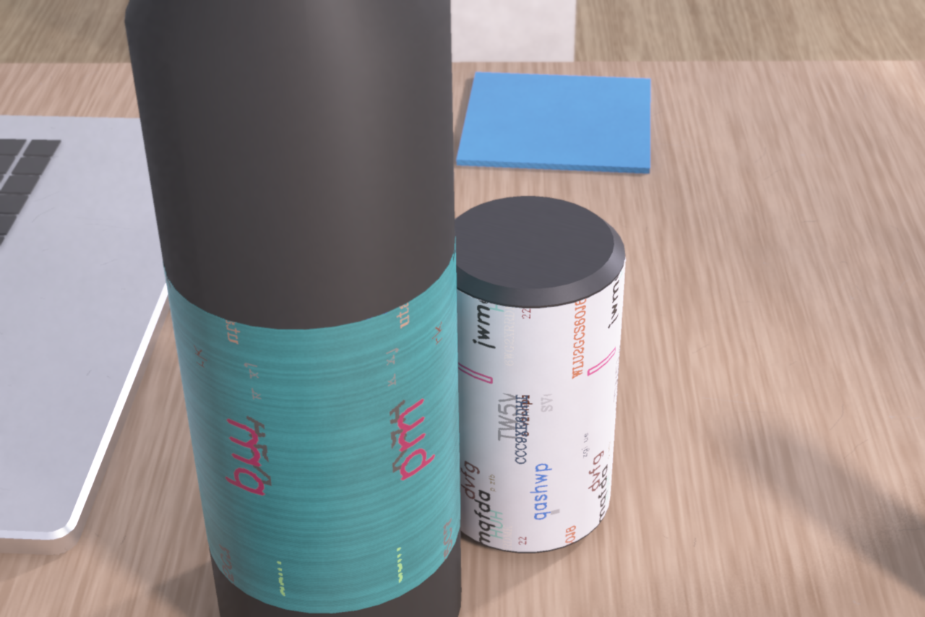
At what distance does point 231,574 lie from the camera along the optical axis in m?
0.481

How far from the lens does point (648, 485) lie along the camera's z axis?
0.578 metres

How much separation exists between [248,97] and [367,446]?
12.1 centimetres

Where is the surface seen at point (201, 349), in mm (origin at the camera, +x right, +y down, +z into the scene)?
(-76, 12, 424)

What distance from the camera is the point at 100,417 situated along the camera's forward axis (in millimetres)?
598

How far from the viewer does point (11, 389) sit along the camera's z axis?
24.12 inches

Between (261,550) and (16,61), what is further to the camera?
(16,61)

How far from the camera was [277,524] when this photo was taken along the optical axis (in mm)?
452

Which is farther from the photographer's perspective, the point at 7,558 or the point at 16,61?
the point at 16,61

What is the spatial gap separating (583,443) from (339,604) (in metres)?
0.107

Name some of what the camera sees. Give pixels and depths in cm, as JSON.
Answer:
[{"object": "can", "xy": [536, 370], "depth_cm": 49.2}]

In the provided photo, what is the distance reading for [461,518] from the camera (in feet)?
1.798

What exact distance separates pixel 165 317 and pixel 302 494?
24.8cm

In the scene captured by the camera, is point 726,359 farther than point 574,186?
No

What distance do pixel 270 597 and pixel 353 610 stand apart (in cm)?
2.7

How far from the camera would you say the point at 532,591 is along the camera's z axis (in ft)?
1.750

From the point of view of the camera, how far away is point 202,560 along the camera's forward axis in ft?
1.798

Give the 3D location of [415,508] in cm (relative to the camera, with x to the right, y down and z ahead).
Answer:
(-1.5, 6.4, 46.2)
